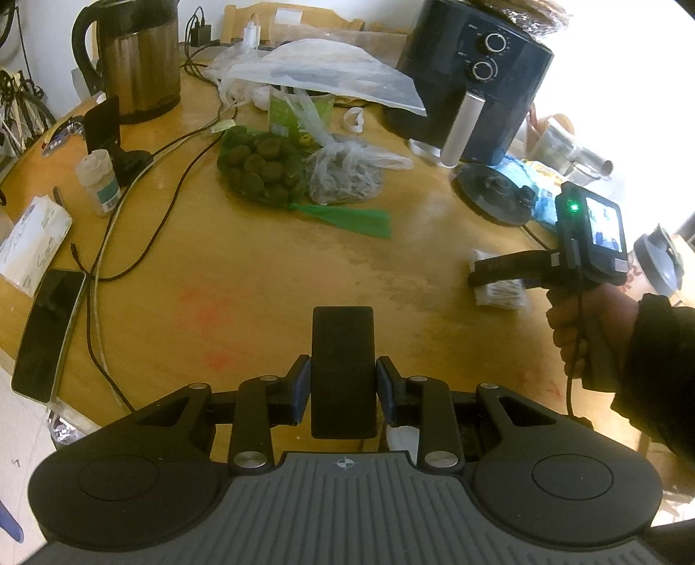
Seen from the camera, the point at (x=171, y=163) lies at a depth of 31 cm.
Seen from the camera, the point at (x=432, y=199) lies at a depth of 36 cm.
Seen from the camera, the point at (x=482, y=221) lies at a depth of 36 cm.
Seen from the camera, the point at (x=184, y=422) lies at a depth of 7 cm.
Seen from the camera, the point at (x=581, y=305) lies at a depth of 20 cm.
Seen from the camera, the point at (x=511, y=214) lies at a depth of 37 cm.
